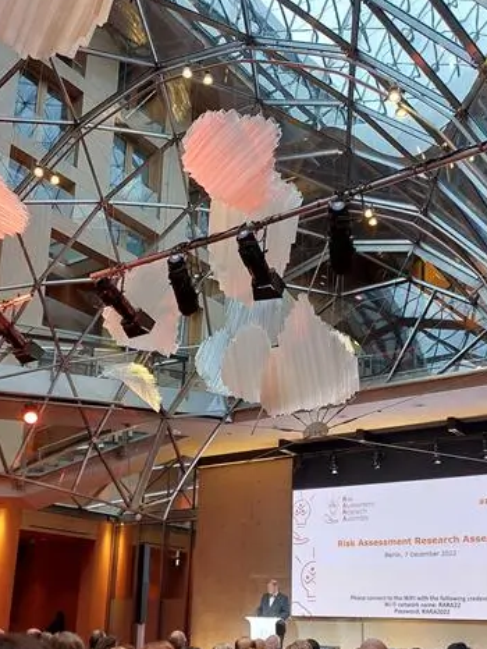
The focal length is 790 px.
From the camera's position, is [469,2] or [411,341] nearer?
[469,2]

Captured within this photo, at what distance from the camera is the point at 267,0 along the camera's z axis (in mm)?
12129

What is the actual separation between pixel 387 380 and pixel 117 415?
5.65 meters

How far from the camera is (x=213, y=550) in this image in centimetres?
2045

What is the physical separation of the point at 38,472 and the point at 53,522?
6.30 meters

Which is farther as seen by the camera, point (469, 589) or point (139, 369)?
point (469, 589)

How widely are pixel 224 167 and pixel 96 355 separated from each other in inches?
460

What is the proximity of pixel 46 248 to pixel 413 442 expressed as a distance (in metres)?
12.3

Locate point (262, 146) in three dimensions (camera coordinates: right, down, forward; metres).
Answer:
(0.13, -1.21, 5.60)

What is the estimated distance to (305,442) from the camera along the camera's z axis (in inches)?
747

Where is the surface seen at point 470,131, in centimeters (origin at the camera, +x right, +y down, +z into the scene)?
(269, -226, 961)

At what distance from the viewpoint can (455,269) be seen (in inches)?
578

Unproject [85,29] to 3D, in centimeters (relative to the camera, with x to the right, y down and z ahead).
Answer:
(-50, -93, 265)

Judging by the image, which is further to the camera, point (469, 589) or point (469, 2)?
point (469, 589)

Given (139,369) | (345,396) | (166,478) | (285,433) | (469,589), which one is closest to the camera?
(345,396)

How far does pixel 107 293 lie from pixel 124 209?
552 inches

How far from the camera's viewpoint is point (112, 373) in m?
14.1

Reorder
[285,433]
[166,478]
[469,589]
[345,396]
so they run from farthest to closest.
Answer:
[166,478], [285,433], [469,589], [345,396]

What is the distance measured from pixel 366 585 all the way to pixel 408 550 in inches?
48.0

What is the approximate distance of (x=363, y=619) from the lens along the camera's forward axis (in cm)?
1662

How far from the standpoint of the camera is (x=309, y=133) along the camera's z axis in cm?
1465

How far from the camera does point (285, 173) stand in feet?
50.7

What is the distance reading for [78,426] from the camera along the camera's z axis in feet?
65.7
